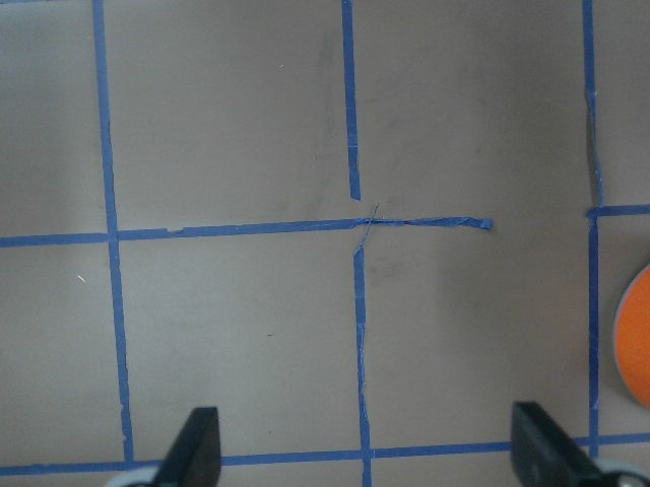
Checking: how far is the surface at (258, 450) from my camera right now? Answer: 48.9 centimetres or so.
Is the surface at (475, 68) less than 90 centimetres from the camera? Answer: Yes
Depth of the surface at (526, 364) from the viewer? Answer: 48.6 centimetres or so.
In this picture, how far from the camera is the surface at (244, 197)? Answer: It's roughly 47.2 centimetres from the lens.
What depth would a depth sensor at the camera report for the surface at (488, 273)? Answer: Roughly 47.9 centimetres from the viewpoint.
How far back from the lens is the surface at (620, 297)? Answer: Around 48.2 centimetres.
